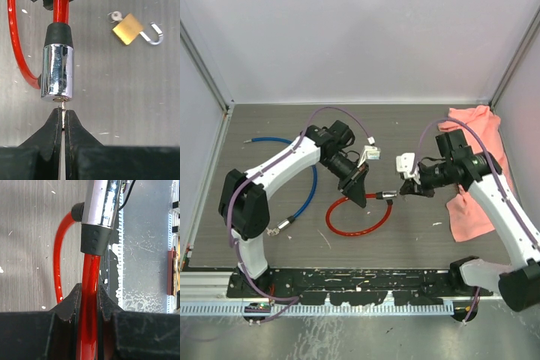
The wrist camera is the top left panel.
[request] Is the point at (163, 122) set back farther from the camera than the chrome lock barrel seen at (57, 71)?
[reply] yes
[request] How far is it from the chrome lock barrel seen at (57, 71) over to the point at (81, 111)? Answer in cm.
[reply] 22.7
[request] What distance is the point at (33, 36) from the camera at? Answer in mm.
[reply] 347
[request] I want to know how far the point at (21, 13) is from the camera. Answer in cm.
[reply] 34.3
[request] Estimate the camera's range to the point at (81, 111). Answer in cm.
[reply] 36.4
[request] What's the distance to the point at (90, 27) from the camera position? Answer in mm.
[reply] 375
